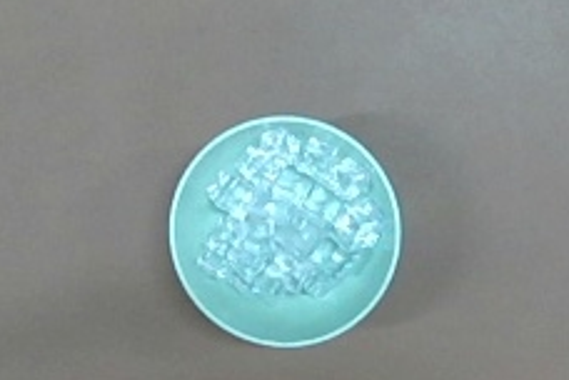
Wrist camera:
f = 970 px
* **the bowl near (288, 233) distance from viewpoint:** 58.5 centimetres
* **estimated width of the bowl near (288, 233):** 13.7 centimetres
